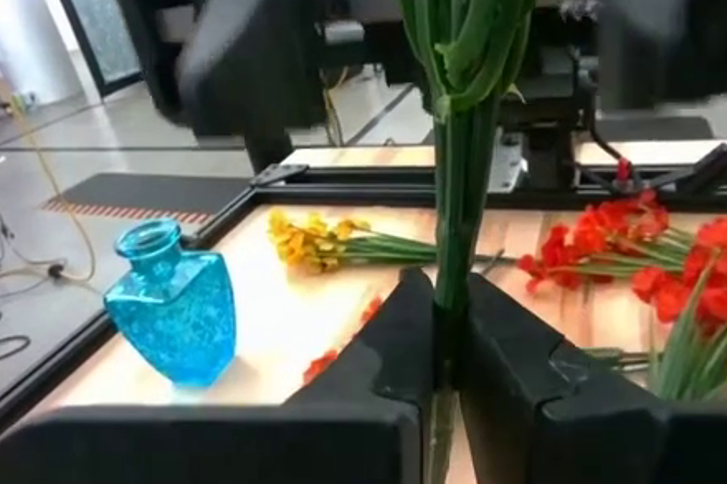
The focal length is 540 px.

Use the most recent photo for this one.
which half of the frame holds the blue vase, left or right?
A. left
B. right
A
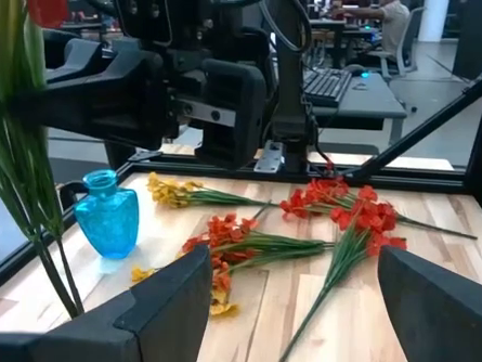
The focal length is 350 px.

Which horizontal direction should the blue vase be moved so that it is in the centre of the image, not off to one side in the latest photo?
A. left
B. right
B
